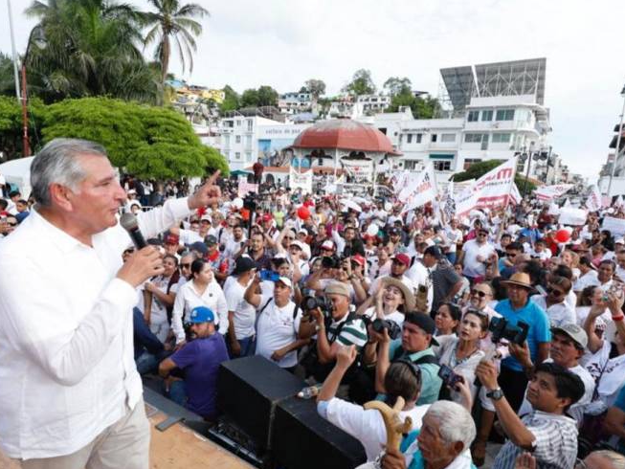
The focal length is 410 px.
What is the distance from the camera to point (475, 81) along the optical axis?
53283 millimetres

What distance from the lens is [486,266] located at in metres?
7.36

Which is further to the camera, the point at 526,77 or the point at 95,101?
the point at 526,77

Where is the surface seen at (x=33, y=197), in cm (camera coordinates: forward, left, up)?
(131, 92, 12)

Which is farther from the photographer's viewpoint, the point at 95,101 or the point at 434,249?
the point at 95,101

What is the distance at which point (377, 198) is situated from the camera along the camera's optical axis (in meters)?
24.1

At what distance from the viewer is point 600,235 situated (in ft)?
32.1

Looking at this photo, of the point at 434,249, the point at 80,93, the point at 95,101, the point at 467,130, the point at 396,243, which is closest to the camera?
the point at 434,249

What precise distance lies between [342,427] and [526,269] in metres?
3.36

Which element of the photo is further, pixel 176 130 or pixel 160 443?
pixel 176 130

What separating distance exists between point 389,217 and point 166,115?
12.1 metres

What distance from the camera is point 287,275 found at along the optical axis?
5286 mm

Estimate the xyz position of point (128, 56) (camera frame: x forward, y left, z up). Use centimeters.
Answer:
(2486, 1116, 1071)

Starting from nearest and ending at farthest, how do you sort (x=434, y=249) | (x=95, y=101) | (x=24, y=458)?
(x=24, y=458)
(x=434, y=249)
(x=95, y=101)

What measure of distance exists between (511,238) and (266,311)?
8.18 m

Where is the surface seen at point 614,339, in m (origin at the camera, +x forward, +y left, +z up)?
(3.68, -2.61, -0.91)

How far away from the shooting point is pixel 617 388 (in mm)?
3402

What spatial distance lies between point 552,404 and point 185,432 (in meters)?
2.34

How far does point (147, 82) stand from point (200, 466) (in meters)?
26.2

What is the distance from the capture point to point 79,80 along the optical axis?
23123mm

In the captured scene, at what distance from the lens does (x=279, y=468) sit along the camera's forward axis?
3.08 meters

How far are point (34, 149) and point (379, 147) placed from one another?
2975cm

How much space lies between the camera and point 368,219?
12942mm
